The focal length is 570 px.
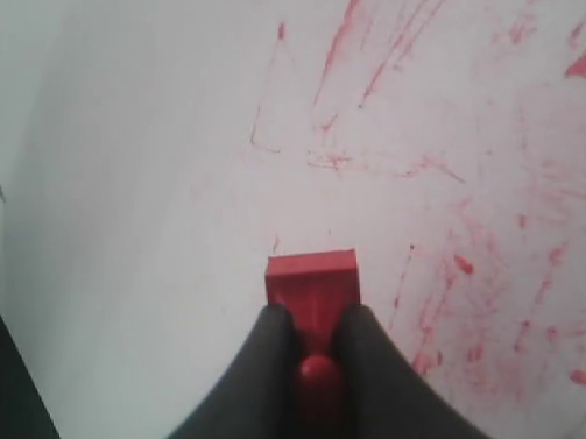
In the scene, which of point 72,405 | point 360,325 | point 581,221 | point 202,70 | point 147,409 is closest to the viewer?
point 360,325

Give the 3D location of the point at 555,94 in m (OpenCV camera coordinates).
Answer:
(0.061, -0.029, 0.133)

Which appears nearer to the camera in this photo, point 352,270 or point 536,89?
point 352,270

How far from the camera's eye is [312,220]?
0.18 m

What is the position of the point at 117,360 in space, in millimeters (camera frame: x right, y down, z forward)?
(-79, 64, 263)

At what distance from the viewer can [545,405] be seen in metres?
0.14

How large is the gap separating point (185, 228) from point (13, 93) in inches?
6.03

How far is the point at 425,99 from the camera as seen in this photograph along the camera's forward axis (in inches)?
6.07

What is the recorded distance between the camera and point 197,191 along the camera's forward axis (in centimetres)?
21.9

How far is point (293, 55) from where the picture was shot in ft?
0.60

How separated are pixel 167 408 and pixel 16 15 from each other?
0.21 meters

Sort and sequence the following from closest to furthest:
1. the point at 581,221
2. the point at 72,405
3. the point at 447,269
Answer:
1. the point at 581,221
2. the point at 447,269
3. the point at 72,405

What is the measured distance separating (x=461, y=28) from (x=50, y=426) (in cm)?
29.7

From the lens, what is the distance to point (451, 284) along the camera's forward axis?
15.4 centimetres

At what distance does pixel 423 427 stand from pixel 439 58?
10.7 centimetres

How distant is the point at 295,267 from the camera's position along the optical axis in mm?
115

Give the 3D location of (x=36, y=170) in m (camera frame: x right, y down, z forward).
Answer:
(-0.131, -0.025, 0.299)

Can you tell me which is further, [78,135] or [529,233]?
[78,135]

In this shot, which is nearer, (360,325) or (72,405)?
(360,325)

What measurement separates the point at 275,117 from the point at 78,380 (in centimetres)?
17.9

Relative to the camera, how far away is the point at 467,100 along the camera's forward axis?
146mm

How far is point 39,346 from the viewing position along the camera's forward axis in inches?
12.28

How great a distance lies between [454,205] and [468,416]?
5.7 centimetres
